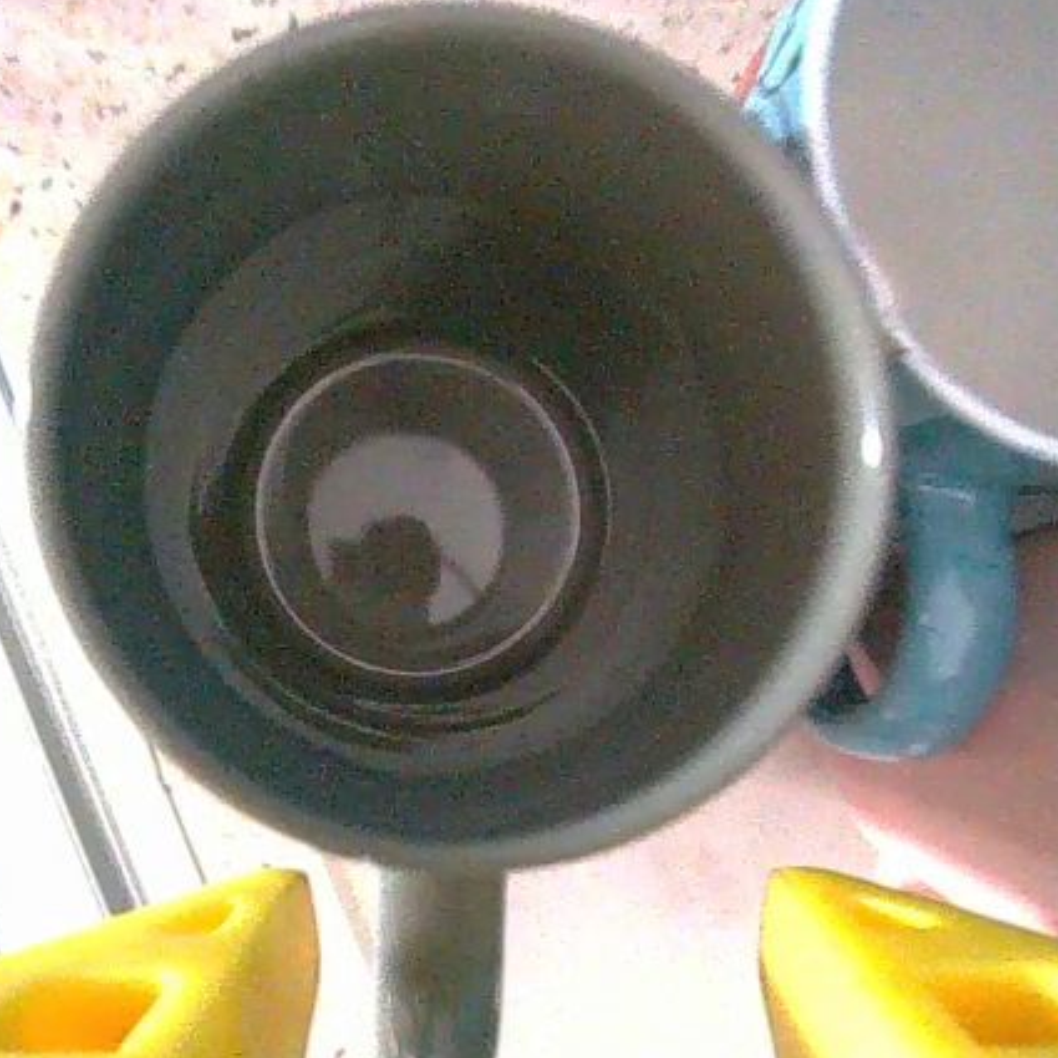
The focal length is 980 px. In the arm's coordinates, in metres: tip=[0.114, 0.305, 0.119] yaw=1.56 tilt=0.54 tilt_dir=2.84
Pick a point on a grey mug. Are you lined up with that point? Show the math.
Grey mug: at (444, 421)
Spot straight below the gripper: (523, 889)
Offset right in the picture ≈ -0.001 m
Offset up in the picture ≈ 0.067 m
Picture right, in the arm's axes = (cos(yaw), sin(yaw)) = (cos(1.56), sin(1.56)) = (0.011, 1.000)
Picture up, in the arm's axes = (-sin(yaw), cos(yaw)) = (-1.000, 0.011)
Move = offset right × picture right + offset up × picture up = -0.001 × (0.011, 1.000) + 0.067 × (-1.000, 0.011) = (-0.067, 0.000) m
New position = tip + move = (0.114, 0.305) + (-0.067, 0.000) = (0.047, 0.305) m
Distance to move = √((-0.067)² + 0.000²) = 0.067 m
Lined up (within 0.02 m)? 0.067 ≥ 0.02, so no
